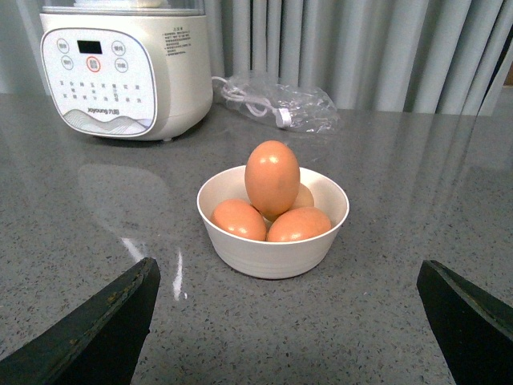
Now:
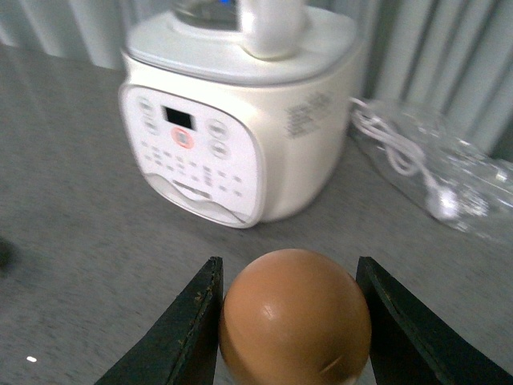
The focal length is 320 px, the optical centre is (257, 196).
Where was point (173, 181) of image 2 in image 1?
[88, 110]
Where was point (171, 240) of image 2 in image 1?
[90, 159]
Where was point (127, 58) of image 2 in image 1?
[44, 15]
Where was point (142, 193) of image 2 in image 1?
[58, 144]
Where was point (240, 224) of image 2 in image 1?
[144, 131]
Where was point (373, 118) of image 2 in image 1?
[234, 88]
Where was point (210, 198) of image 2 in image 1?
[119, 113]
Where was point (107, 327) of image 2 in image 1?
[46, 198]
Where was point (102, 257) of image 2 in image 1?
[31, 174]
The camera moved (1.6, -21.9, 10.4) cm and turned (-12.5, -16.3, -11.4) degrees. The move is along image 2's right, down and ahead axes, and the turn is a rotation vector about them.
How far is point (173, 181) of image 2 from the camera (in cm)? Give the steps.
Same point in image 1: (88, 110)
Lens distortion: small
Without the rotation = (88, 110) rotated by (12.5, 16.3, 11.4) degrees = (208, 18)
Disparity in y = 18 - 181 = -163 px
Pixels from centre = 18 - 196 = -178 px
Depth = (focal length * move down - pixels from centre * move ahead) / disparity = (320 * (-21.9) - (-178) * 10.4) / (-163) = (-7008 - (-1851.2)) / (-163) = -5156.8 / (-163) = 31.6 cm
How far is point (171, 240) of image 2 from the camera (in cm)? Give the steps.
Same point in image 1: (90, 159)
Lens distortion: small
Without the rotation = (90, 159) rotated by (12.5, 16.3, 11.4) degrees = (204, 70)
Disparity in y = 70 - 240 = -170 px
Pixels from centre = 70 - 196 = -126 px
Depth = (focal length * move down - pixels from centre * move ahead) / disparity = (320 * (-21.9) - (-126) * 10.4) / (-170) = (-7008 - (-1310.4)) / (-170) = -5697.6 / (-170) = 33.5 cm
